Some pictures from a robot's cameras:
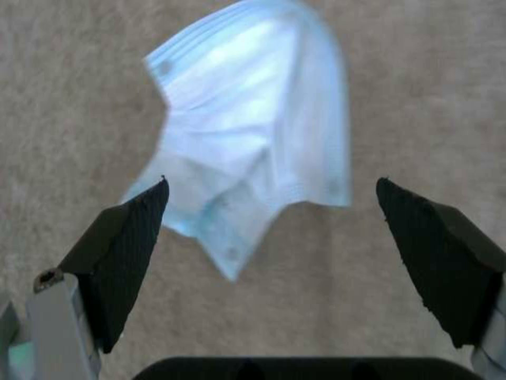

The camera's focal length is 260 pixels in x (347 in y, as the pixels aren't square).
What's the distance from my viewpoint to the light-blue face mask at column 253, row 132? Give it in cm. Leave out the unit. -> 18.0
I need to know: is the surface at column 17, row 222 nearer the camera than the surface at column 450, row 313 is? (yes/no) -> No.
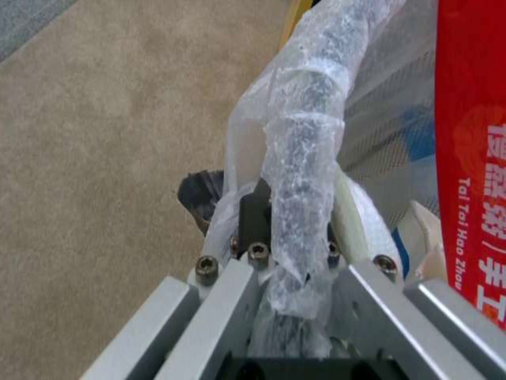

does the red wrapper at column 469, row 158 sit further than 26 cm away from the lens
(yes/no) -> No.
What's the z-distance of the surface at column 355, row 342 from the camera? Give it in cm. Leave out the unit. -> 8.8
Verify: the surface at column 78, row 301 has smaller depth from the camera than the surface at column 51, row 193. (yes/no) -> Yes.
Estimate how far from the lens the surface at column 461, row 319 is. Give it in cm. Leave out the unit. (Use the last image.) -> 7.3
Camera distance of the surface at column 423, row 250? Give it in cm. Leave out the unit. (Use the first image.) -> 9.3
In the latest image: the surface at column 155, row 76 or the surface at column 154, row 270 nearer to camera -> surface at column 154, row 270
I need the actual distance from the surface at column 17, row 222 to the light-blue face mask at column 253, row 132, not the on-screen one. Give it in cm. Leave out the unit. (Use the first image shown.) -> 19.9
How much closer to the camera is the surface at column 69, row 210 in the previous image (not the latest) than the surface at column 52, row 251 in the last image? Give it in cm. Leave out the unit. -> 19.2
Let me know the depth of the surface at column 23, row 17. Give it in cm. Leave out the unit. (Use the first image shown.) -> 20.4
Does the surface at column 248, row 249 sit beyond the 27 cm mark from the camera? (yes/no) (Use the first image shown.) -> No.
